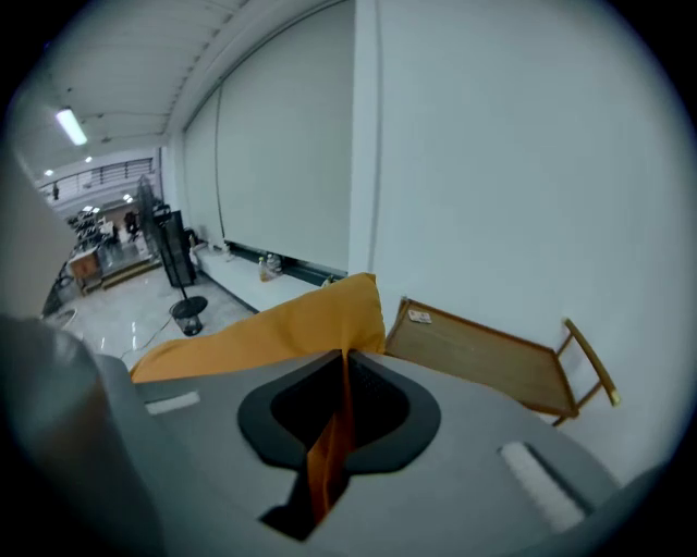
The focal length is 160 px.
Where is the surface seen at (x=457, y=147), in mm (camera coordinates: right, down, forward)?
(346, -401, 380)

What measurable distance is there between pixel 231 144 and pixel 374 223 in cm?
168.4

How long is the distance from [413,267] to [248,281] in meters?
1.43

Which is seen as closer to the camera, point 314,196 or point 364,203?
point 364,203

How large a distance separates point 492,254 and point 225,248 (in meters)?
2.38

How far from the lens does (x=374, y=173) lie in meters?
0.54

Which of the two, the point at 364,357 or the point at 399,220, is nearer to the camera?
the point at 364,357

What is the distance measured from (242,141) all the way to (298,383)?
178.4cm

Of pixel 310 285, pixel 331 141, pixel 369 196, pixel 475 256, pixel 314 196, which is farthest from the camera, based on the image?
pixel 310 285

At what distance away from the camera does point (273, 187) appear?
1.04 metres

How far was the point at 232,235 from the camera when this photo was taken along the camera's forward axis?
62.32 inches

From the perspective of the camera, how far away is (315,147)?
0.79 m

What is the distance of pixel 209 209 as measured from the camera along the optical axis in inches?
68.04

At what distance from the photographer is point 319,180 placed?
2.801ft

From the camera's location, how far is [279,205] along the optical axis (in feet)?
3.52

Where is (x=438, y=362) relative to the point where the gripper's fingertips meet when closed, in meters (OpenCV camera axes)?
(0.250, 0.183, 0.272)

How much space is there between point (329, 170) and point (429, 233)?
63.3 cm

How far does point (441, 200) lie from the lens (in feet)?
1.55

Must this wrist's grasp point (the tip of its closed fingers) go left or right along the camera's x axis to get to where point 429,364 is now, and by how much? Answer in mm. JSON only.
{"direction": "right", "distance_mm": 220}

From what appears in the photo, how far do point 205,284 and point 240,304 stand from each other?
3.093ft

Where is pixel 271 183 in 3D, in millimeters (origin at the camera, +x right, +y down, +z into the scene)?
(-546, -663, 1038)

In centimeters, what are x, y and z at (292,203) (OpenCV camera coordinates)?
(-36.4, -47.2, 101.2)

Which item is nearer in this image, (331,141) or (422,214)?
(422,214)

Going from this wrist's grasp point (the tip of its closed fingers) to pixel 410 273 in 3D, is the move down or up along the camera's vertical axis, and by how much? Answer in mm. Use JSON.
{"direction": "up", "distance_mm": 59}

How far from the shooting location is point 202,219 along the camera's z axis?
1.97 meters

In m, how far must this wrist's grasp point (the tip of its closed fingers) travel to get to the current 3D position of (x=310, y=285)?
1.25

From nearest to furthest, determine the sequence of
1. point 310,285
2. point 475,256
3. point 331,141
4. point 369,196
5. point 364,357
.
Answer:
point 364,357
point 475,256
point 369,196
point 331,141
point 310,285
